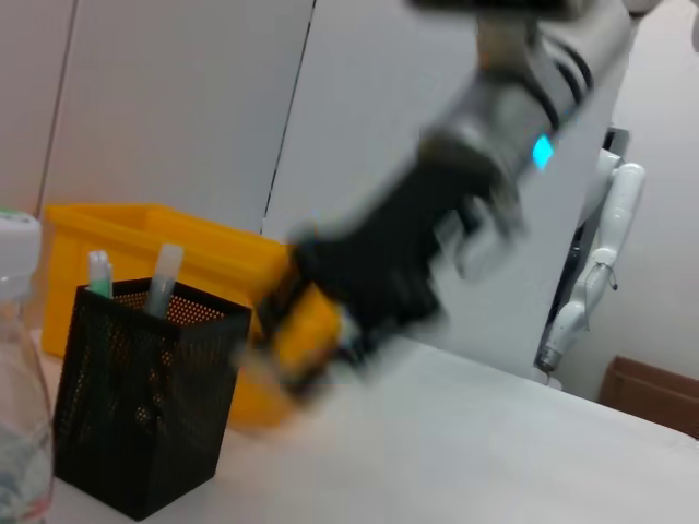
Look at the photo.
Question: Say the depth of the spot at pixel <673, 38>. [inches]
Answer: The spot at pixel <673, 38> sits about 99.1 inches away.

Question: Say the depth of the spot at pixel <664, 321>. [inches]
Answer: The spot at pixel <664, 321> sits about 106.5 inches away.

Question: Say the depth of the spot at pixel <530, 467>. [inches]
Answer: The spot at pixel <530, 467> sits about 22.0 inches away.

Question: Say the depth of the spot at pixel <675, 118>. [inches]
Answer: The spot at pixel <675, 118> sits about 100.5 inches away.

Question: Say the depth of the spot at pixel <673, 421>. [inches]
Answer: The spot at pixel <673, 421> sits about 94.1 inches away.

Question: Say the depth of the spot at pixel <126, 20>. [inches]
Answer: The spot at pixel <126, 20> sits about 23.8 inches away.

